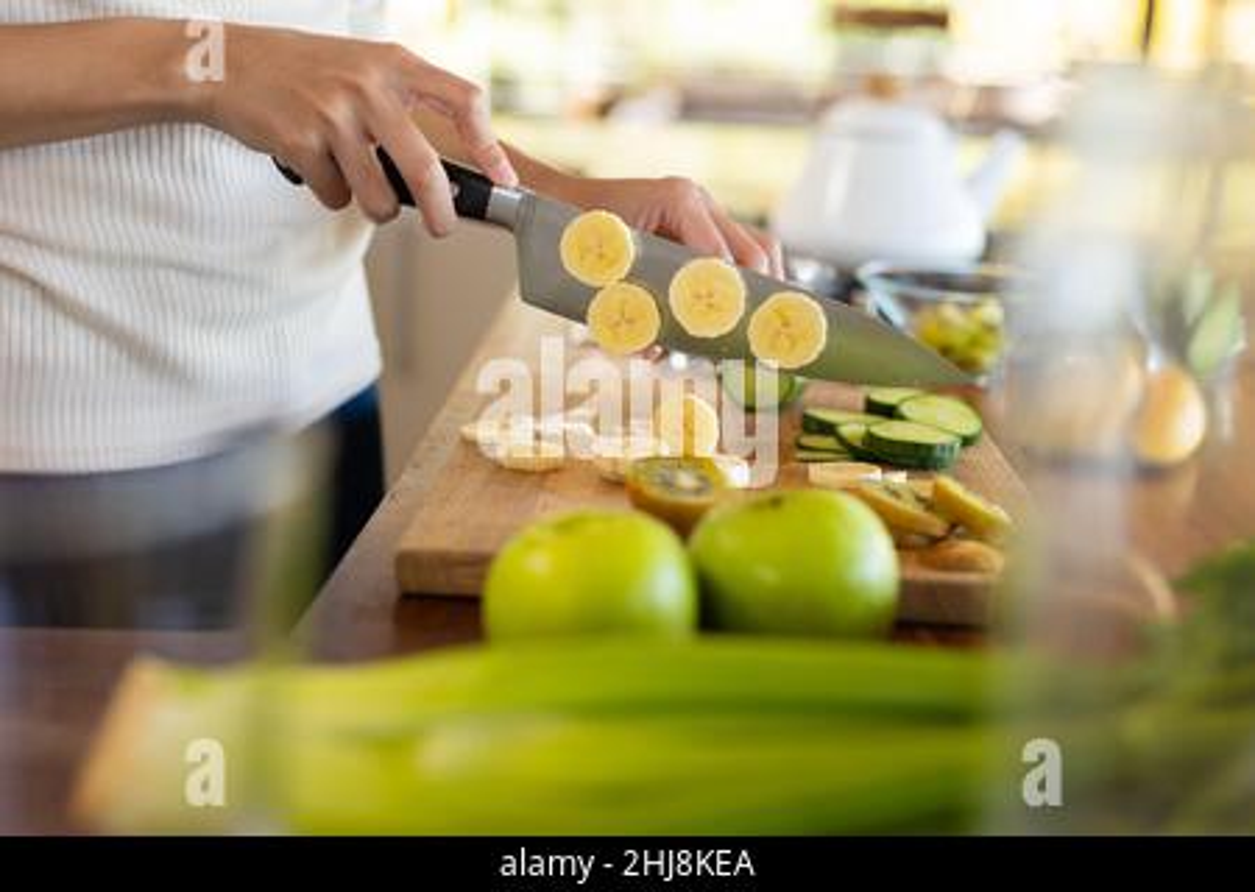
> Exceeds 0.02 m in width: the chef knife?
yep
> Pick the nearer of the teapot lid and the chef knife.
the chef knife
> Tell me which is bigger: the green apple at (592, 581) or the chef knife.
the chef knife
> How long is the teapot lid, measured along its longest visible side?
0.09 m
